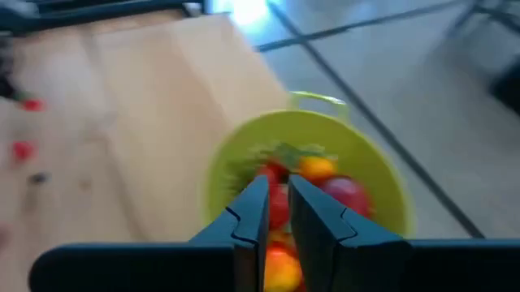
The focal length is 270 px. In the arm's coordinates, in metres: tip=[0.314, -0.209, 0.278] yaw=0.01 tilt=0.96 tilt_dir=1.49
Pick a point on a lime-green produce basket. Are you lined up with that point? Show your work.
Lime-green produce basket: at (296, 126)
Going straight down, the gripper lands at: (237, 282)
Offset right in the picture ≈ 0.034 m
Offset up in the picture ≈ 0.099 m
Picture right, in the arm's axes = (cos(yaw), sin(yaw)) = (cos(0.01), sin(0.01)) = (1.000, 0.010)
Picture up, in the arm's axes = (-sin(yaw), cos(yaw)) = (-0.010, 1.000)
Move = offset right * picture right + offset up * picture up = 0.034 * (1.000, 0.010) + 0.099 * (-0.010, 1.000) = (0.033, 0.099) m
New position = tip + move = (0.314, -0.209) + (0.033, 0.099) = (0.347, -0.110) m
Length of the move = sqrt(0.033^2 + 0.099^2) = 0.104 m
Lined up (within 0.02 m)? 0.104 >= 0.02, so no
